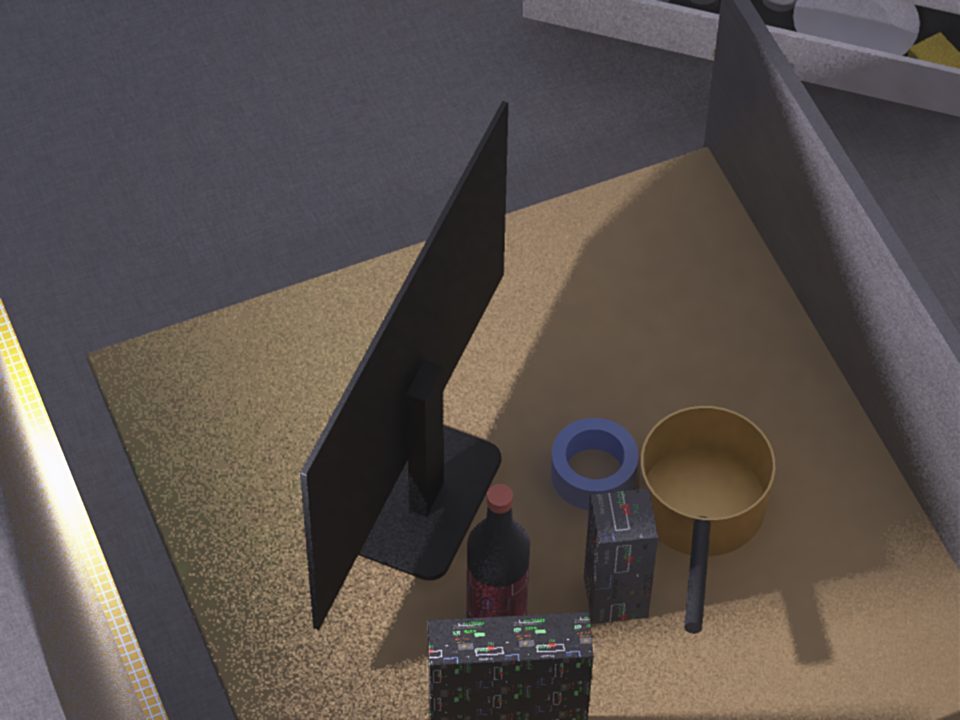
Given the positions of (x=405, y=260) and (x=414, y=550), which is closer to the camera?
(x=414, y=550)

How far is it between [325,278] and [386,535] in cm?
42.0

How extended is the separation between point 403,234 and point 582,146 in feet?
1.223

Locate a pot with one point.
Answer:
(706, 488)

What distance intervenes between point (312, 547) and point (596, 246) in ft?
2.689

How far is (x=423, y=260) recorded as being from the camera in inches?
126.91

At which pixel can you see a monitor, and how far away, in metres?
(393, 405), 3.321 metres

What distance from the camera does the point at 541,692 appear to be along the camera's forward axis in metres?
3.244

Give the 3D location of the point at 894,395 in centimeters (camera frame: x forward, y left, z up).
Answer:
(356.0, -52.9, -4.5)

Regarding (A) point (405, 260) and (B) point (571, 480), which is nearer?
(B) point (571, 480)

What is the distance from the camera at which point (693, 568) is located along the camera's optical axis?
3422 mm

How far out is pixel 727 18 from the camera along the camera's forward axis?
3.686m

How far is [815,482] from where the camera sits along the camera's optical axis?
142.49 inches

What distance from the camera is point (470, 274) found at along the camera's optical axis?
346.7 cm

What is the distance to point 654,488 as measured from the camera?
360.7 centimetres

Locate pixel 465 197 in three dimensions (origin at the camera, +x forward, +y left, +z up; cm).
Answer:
(331.1, 1.7, 19.3)

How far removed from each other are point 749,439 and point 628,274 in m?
0.341

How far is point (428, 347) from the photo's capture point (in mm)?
3389
